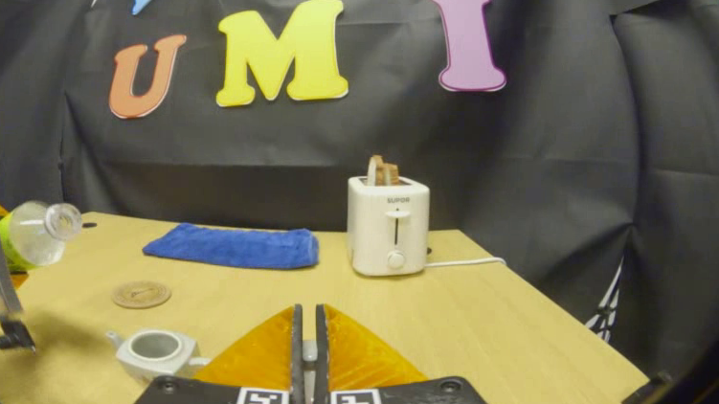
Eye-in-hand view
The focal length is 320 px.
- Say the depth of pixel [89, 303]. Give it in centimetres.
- Approximately 27.7 centimetres.
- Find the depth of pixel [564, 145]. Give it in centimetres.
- Approximately 58.9 centimetres.
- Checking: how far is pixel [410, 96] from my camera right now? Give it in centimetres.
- Approximately 64.4 centimetres.
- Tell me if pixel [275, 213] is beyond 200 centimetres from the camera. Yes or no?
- No.
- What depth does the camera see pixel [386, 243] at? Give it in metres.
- Approximately 0.486 metres.
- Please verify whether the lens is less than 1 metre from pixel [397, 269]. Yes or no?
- Yes.
